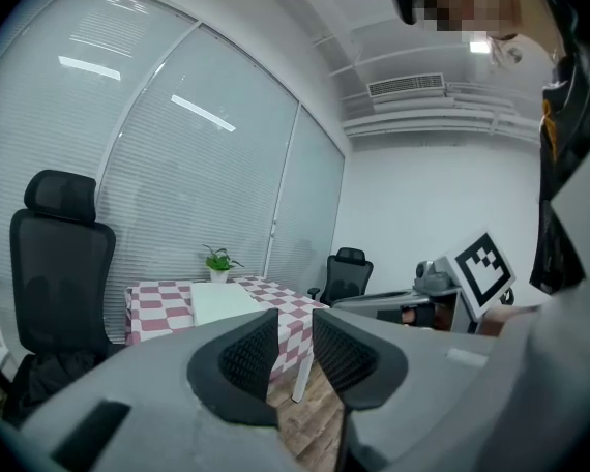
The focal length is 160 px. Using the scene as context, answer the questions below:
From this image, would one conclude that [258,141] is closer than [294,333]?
No

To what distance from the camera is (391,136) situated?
1.96m

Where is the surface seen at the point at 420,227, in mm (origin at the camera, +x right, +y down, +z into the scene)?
(1545, -107, 1615)

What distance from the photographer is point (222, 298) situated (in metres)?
0.55

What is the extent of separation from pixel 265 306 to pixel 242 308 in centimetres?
18.4

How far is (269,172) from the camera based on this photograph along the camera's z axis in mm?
1143

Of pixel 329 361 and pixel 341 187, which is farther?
pixel 341 187

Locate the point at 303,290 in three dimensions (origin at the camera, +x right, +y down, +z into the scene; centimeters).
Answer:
(9.8, 60.8, 168.6)

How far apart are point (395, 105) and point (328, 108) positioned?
34.12 inches

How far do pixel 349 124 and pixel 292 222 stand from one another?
175.9 cm

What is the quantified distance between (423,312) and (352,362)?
109mm

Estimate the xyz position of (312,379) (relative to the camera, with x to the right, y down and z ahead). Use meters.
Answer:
(0.141, 1.198, 1.029)

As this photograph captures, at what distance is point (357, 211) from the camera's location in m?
2.02

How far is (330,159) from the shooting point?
183.4 centimetres

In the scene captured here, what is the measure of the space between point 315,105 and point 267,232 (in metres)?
1.55

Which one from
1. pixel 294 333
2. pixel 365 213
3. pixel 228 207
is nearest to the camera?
pixel 294 333

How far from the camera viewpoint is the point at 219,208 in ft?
2.94

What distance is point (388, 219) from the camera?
1.82m

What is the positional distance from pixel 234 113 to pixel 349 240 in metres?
1.84

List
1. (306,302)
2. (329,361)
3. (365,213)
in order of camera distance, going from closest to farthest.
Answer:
(329,361) < (306,302) < (365,213)

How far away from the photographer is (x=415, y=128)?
147.4cm

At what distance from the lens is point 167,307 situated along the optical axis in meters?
0.46

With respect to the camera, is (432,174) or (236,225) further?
(432,174)
